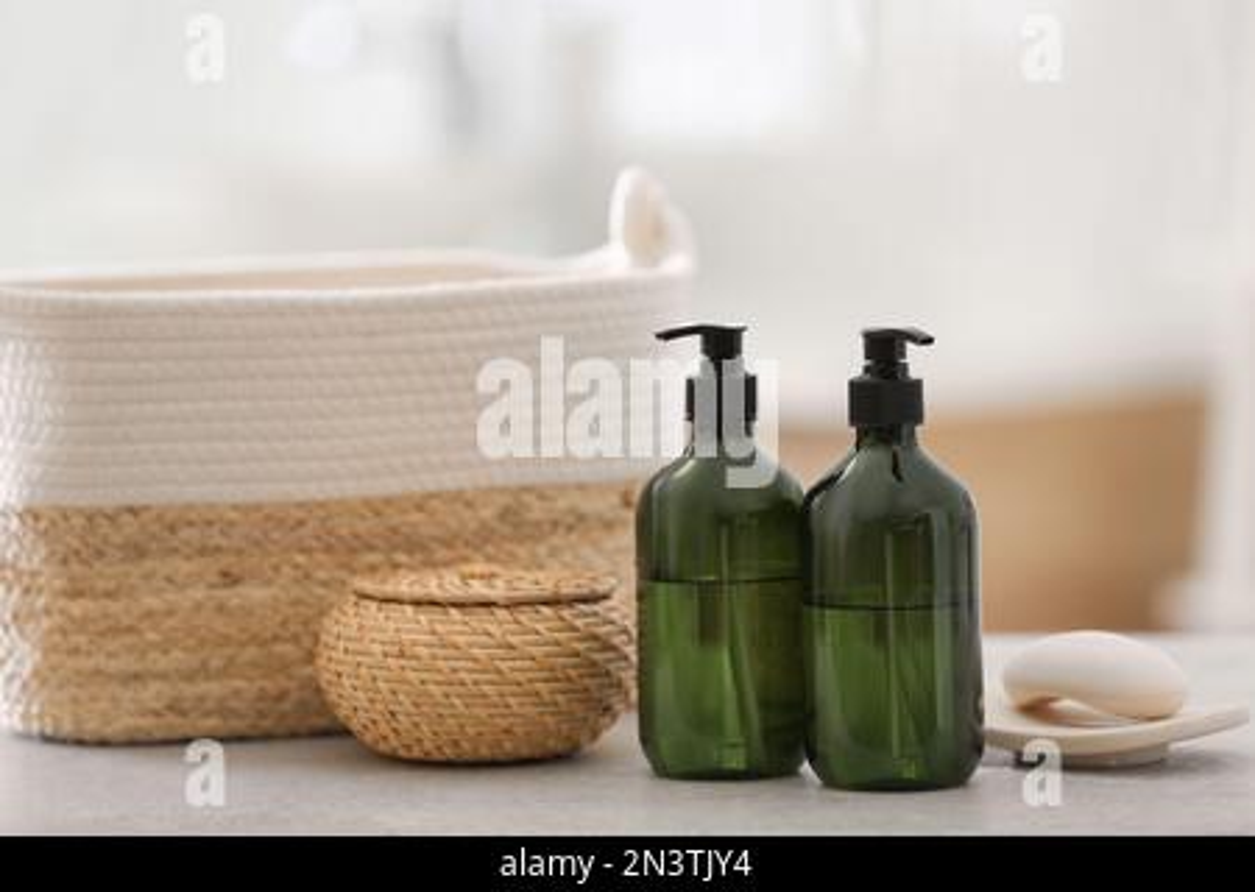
- Can you tell how far the pump nozzle at (888, 380) is from the camera? Round it. Don't use digits.
- one hundred fifty-six centimetres
- What distance is the soap dish at (1100, 731) from the camera at? Round it. Don't use digits.
- one hundred fifty-nine centimetres
- Let me know the depth of the wicker basket lid at (486, 586). Round it. Don't use digits.
- one hundred sixty-three centimetres
- From the camera, how far is the green soap dispenser bottle at (893, 597)? Round it. Don't use digits.
- one hundred fifty-three centimetres
- Where along the depth axis is the small round wicker basket at (478, 664), counting from the camera? Round it. Don't use digits.
- one hundred sixty centimetres
